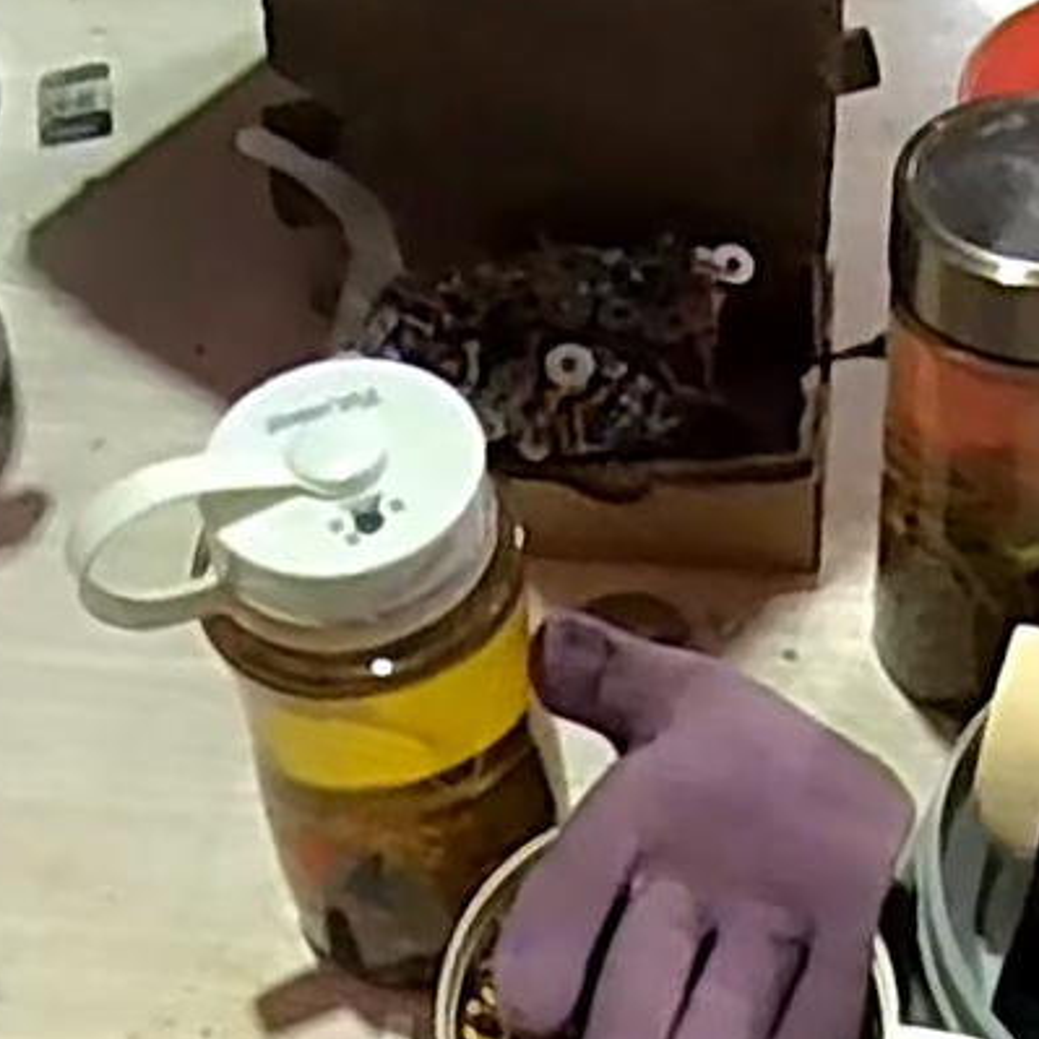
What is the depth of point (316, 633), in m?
0.43
